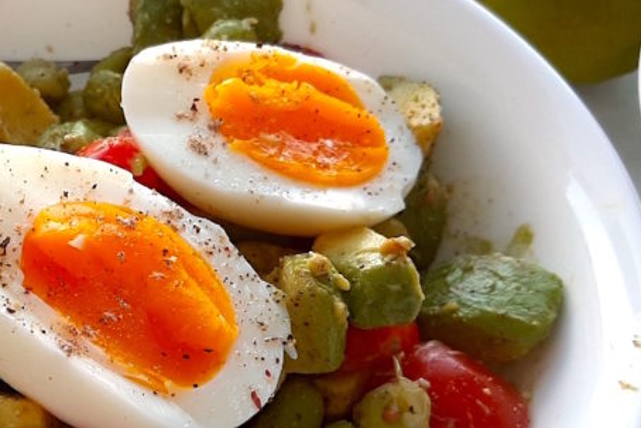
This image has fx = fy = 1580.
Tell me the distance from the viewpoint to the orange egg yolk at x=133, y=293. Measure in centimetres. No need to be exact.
Somewhere near 21 centimetres.
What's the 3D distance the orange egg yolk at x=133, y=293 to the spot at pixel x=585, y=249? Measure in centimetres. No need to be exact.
Around 7 centimetres, point to point.
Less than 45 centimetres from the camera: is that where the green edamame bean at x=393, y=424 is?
Yes.
